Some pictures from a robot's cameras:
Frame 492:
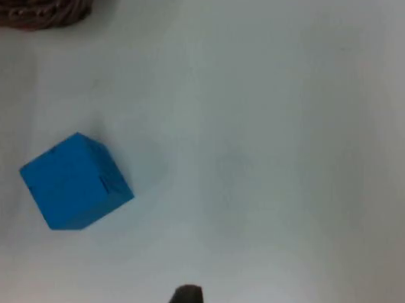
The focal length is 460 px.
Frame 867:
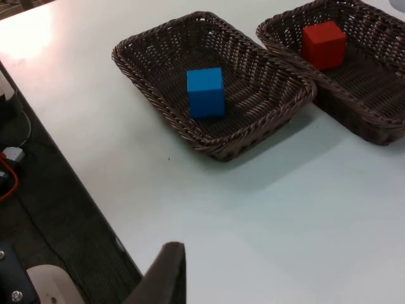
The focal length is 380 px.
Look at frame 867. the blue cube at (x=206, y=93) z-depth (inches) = 21
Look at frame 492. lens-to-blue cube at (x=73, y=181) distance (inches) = 12
